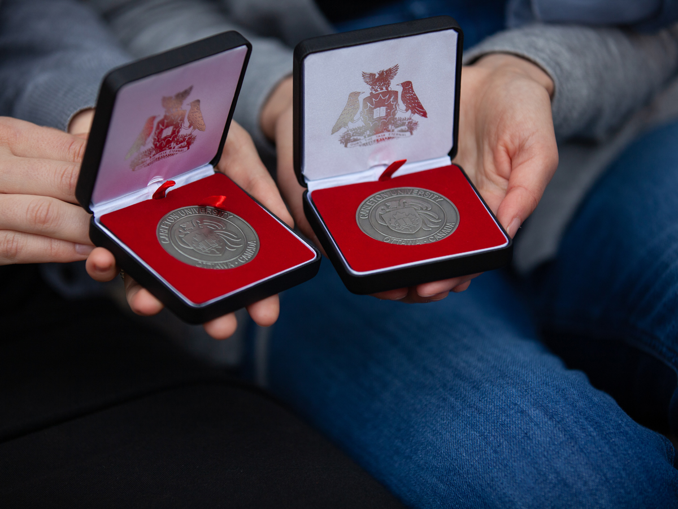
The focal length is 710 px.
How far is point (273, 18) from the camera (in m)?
0.548
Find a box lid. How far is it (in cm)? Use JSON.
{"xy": [162, 116], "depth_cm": 36.4}
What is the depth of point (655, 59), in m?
0.549
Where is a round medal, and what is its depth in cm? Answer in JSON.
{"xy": [407, 216], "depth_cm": 40.1}
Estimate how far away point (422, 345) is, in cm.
43.0
